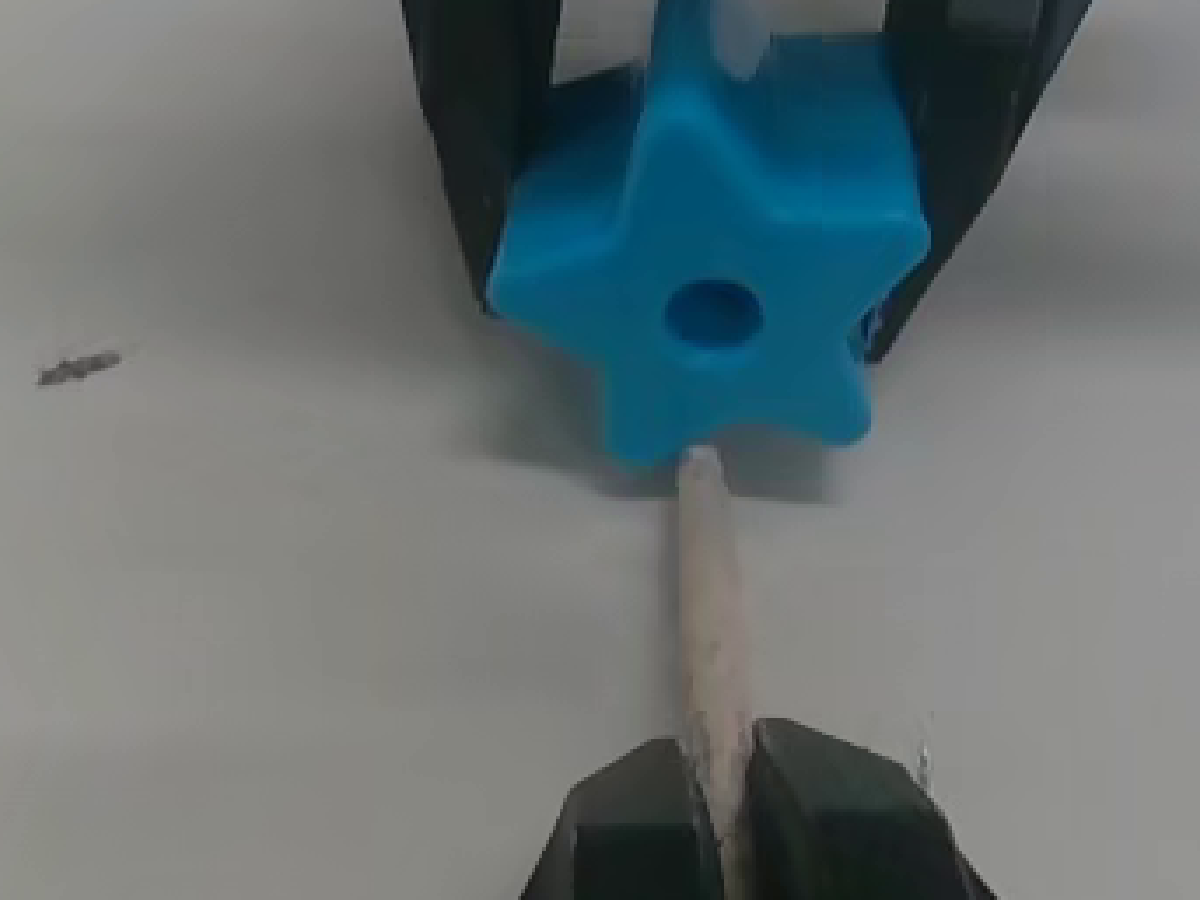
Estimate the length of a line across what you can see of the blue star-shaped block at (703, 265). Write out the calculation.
Real span ≈ 3.5 cm
Opposite edges: (638, 462), (778, 40)
Apparent span = √((778 - 638)² + (462 - 40)²) = 445 px
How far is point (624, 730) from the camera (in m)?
0.105
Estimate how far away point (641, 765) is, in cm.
8.9
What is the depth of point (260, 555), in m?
0.113
